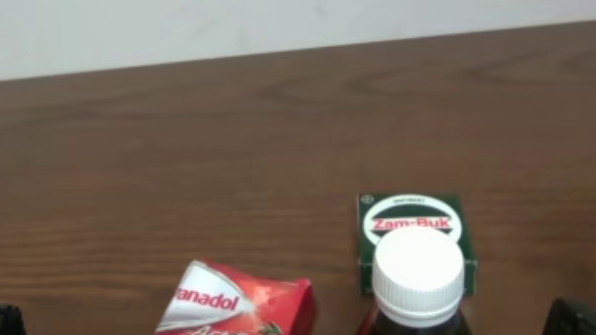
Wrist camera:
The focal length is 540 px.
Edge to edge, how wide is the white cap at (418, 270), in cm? Maybe 2.9 centimeters.
